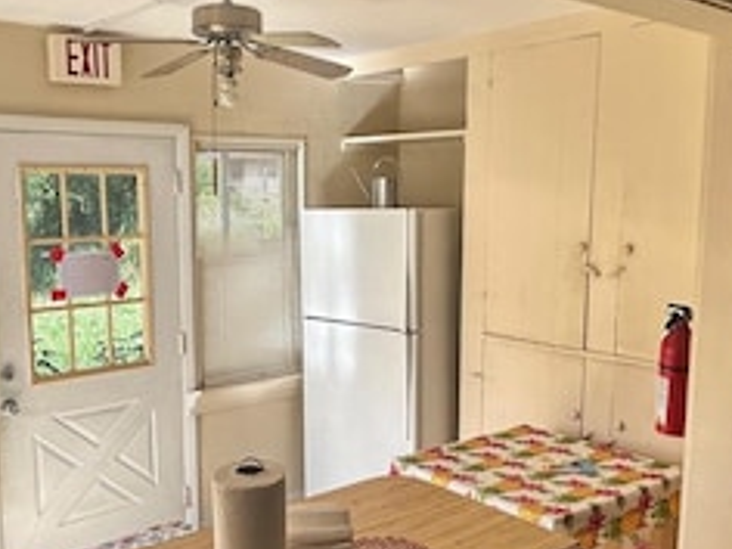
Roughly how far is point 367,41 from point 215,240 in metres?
1.11

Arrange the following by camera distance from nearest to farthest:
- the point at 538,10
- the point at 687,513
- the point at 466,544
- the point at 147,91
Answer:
1. the point at 466,544
2. the point at 687,513
3. the point at 538,10
4. the point at 147,91

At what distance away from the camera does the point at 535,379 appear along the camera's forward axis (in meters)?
2.94

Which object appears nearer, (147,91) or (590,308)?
(590,308)

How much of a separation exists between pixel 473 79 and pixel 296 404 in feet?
5.89

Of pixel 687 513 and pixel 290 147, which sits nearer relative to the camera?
pixel 687 513

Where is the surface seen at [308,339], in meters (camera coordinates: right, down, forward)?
(-0.27, 0.30, 3.66)

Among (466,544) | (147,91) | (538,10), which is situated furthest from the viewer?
(147,91)

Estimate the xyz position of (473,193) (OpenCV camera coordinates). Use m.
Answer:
(0.40, -0.30, 3.12)

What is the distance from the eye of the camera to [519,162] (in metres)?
2.94

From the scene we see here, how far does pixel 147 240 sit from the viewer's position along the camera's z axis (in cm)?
345

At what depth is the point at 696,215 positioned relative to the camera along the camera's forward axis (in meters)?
2.45

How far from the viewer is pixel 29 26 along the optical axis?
3032 mm

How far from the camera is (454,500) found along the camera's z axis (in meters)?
1.60

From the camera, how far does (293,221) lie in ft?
12.8

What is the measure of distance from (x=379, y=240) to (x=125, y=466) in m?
1.48

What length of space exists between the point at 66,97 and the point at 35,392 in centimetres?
118

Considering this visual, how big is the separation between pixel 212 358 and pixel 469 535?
2.44 metres

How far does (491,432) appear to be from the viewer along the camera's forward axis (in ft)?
10.1

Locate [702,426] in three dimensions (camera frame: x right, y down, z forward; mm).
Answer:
(901, 413, 2208)

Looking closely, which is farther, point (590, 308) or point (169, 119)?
point (169, 119)

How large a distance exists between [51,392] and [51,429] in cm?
16

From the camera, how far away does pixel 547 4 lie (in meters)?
2.67
